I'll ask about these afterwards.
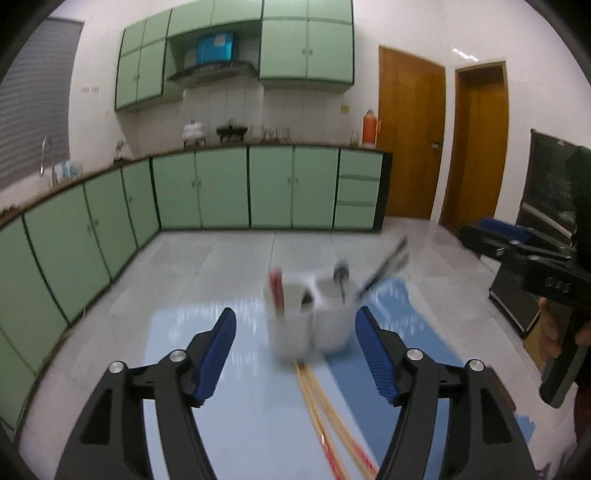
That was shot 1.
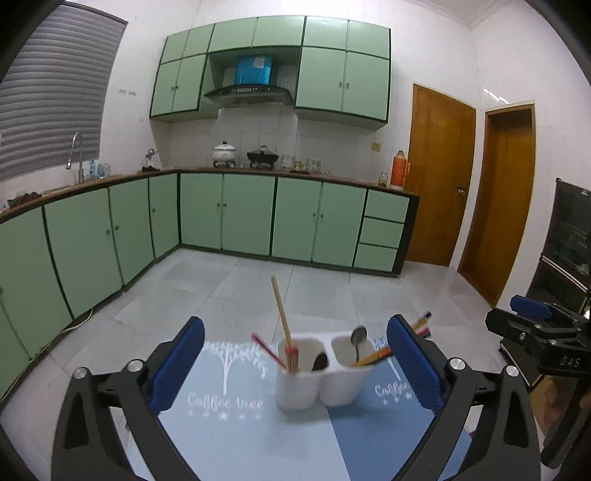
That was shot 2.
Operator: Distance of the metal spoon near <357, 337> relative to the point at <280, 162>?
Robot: 1.95 m
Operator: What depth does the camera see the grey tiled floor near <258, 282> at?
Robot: 1.70 m
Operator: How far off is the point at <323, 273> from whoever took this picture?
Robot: 1.94 m
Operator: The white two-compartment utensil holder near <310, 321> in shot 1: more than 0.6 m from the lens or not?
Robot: No
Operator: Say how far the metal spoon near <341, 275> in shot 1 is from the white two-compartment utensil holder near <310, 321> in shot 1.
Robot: 0.09 m
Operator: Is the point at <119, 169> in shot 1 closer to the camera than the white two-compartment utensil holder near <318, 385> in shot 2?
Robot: No
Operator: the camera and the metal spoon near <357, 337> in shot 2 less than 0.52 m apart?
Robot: Yes
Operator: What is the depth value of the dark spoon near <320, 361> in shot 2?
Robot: 0.30 m
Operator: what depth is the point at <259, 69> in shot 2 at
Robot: 1.61 m
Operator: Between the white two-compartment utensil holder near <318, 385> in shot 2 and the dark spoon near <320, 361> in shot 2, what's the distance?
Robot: 0.04 m
